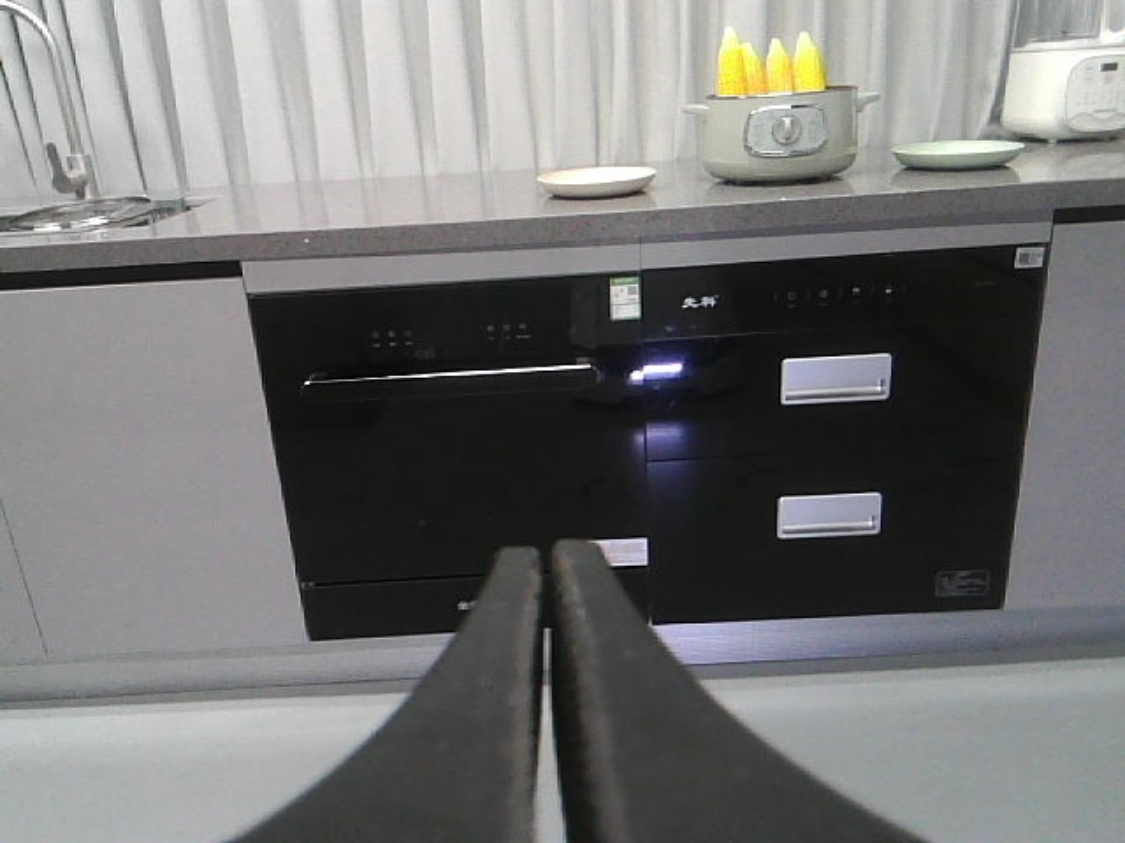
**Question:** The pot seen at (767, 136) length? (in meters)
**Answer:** Looks like 0.235 m.

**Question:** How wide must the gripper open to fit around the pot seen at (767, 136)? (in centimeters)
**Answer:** Something like 12.5 cm.

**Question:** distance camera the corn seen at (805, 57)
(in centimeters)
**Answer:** The camera is 142.5 cm from the corn seen at (805, 57).

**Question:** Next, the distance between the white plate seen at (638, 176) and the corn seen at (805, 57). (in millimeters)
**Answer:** About 351 mm.

